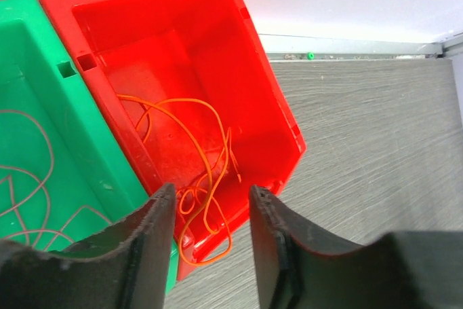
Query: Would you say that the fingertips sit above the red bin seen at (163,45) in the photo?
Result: no
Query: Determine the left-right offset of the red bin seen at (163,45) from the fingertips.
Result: left 0.044 m
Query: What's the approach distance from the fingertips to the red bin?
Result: 0.138 m
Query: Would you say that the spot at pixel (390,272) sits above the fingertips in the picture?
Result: no
